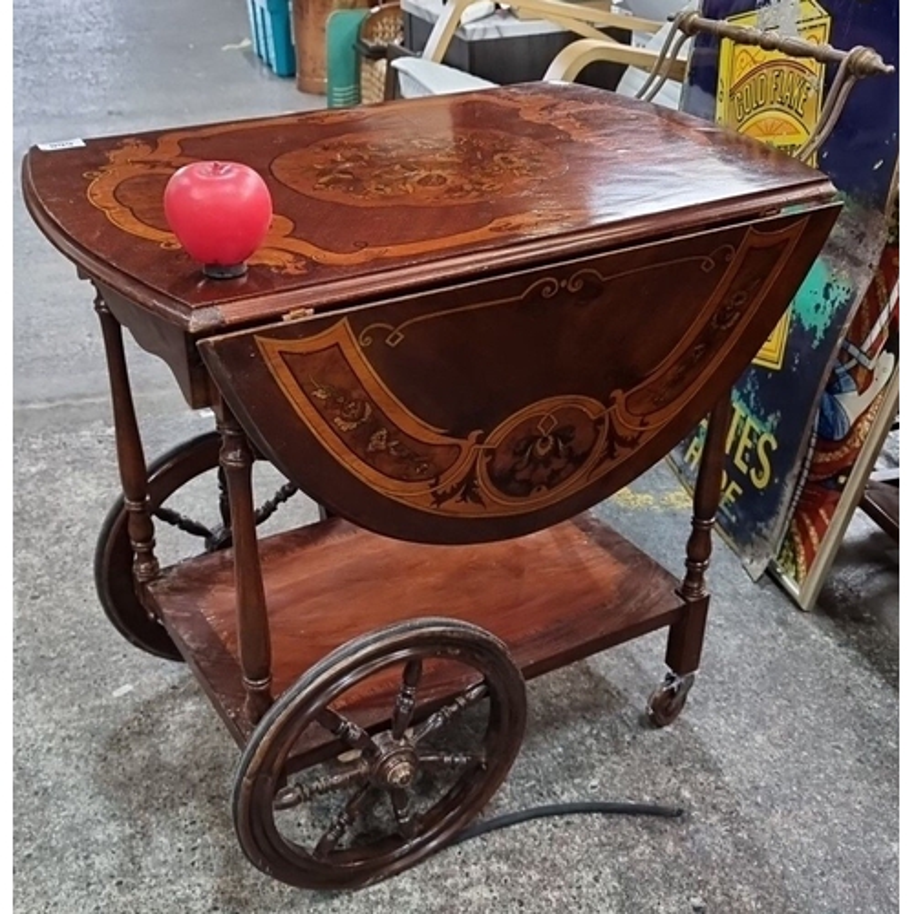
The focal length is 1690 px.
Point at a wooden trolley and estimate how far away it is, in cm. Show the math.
Position in the image: (425, 425)
Edge pixels: (238, 836), (589, 90)
Apparent span = √((589 − 238)² + (836 − 90)²) = 824 px
Real span ≈ 80.0 cm
Distance = focal length × real span ÷ apparent span = 1690 × 80.0 ÷ 824 = 164.1 cm
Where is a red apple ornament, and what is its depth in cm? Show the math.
Position in the image: (218, 214)
Edge pixels: (200, 163), (240, 275)
Apparent span = √((240 − 200)² + (275 − 163)²) = 119 px
Real span ≈ 9.7 cm
Distance = focal length × real span ÷ apparent span = 1690 × 9.7 ÷ 119 = 137.8 cm
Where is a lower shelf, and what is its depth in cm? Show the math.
Position in the image: (406, 584)
Edge pixels: (161, 616), (673, 580)
Apparent span = √((673 − 161)² + (616 − 580)²) = 513 px
Real span ≈ 56.8 cm
Distance = focal length × real span ÷ apparent span = 1690 × 56.8 ÷ 513 = 187.1 cm
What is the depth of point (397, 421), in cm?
153.7
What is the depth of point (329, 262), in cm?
146.7
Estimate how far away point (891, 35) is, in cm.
193.4
